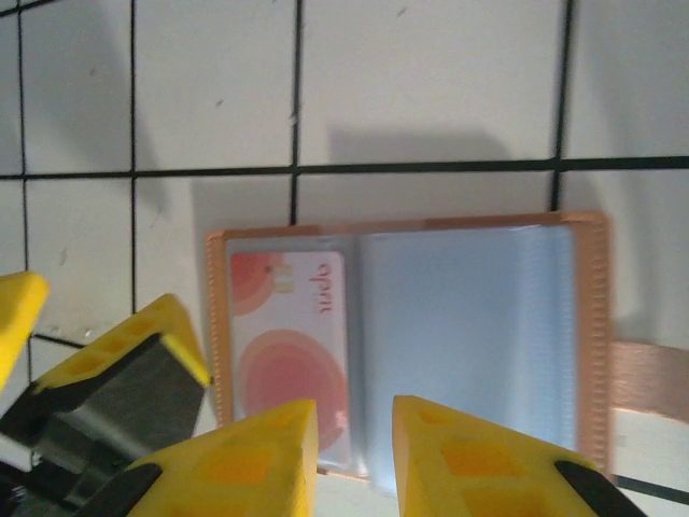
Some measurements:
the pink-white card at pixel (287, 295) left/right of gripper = left
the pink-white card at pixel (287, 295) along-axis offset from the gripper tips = 8.3 centimetres
